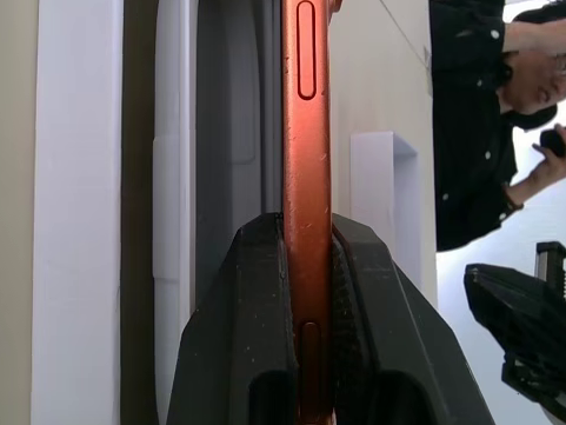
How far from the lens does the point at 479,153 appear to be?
0.954m

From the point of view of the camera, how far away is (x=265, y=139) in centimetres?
12.4

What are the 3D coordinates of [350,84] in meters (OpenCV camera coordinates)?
(0.043, -0.083, 0.300)

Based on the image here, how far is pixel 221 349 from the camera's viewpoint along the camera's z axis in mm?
62

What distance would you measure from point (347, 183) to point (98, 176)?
0.700ft

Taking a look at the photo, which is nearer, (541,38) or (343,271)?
(343,271)

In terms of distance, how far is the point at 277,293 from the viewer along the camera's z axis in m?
0.066

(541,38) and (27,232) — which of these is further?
(541,38)

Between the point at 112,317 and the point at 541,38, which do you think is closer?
the point at 112,317

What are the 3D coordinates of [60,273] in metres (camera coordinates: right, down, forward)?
(-0.041, 0.011, 0.084)

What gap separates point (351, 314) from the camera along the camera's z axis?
6.6 cm

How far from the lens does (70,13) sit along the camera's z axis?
85 millimetres

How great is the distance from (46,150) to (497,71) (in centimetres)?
101.6

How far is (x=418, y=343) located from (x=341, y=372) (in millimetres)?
13

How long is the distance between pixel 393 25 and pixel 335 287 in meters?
0.445

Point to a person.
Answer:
(491, 115)

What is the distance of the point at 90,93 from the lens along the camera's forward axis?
8.4 cm

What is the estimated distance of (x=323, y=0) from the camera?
0.265ft
